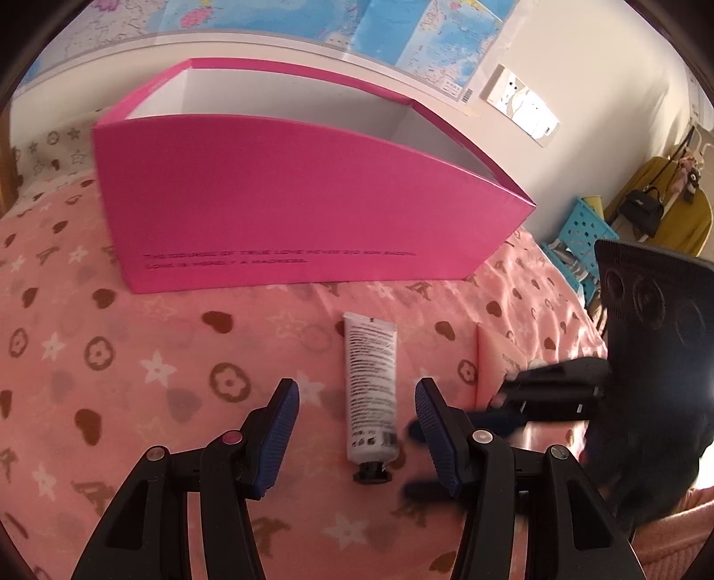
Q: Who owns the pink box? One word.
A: Unknown
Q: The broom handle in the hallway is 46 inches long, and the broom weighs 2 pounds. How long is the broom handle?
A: The broom handle is 46 inches long.
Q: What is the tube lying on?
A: A pink patterned bedsheet
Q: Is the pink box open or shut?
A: The pink box is open at the top.
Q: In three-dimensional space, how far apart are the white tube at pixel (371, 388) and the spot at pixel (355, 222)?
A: That's roughly 8.9 cm.
